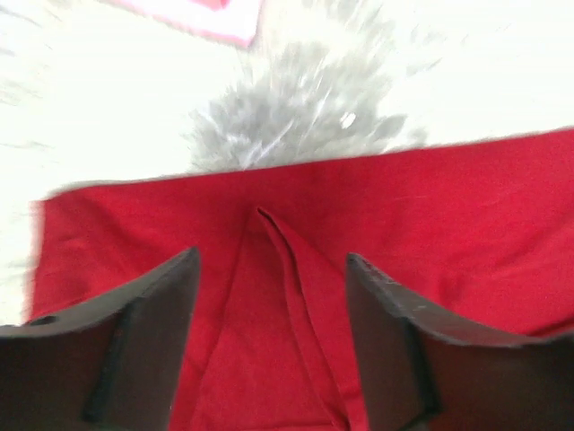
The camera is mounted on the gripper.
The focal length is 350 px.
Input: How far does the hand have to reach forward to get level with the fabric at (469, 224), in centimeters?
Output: Around 7.2cm to go.
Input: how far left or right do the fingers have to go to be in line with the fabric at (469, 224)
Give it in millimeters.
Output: Should be 133mm right.
